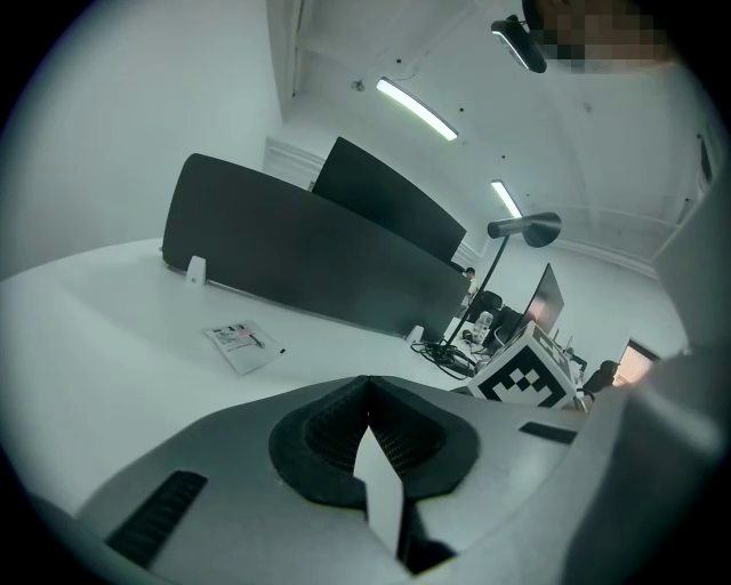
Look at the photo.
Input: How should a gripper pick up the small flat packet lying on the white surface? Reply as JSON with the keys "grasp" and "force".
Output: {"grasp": "pinch it by one edge", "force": "gentle"}
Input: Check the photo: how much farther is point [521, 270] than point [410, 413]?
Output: Roughly 3.081 m farther from the camera.
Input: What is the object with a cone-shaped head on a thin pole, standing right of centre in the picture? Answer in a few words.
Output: A black desk lamp
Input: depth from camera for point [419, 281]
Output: It's 0.449 m away.
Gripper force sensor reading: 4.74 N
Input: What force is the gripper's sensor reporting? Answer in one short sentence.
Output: The gripper's force sensor reads 4.74 N.
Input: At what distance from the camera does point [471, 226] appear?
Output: Estimated at 3.701 m.
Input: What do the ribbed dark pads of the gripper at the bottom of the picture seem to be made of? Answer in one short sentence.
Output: They seem to be made of rubber or a soft plastic.
